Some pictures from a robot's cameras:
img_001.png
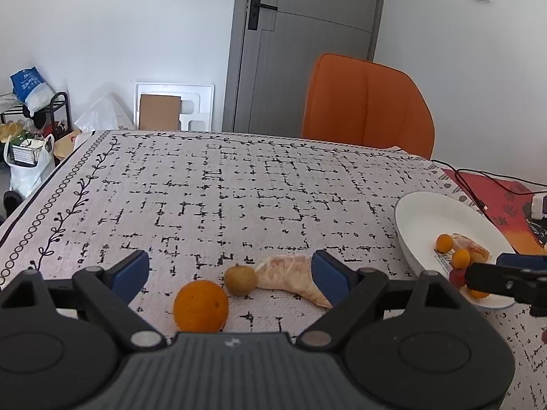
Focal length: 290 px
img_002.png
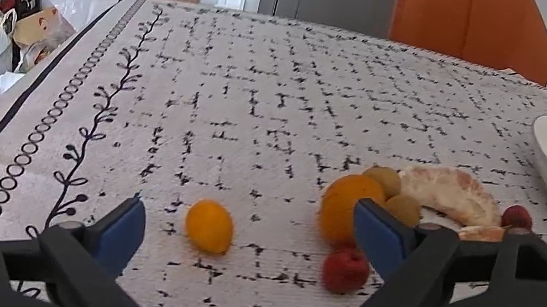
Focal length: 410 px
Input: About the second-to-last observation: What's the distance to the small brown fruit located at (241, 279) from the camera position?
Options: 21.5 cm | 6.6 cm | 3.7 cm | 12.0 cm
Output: 21.5 cm
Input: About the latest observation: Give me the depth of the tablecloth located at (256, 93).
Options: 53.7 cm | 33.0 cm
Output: 33.0 cm
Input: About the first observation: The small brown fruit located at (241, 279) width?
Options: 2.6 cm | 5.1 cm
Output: 2.6 cm
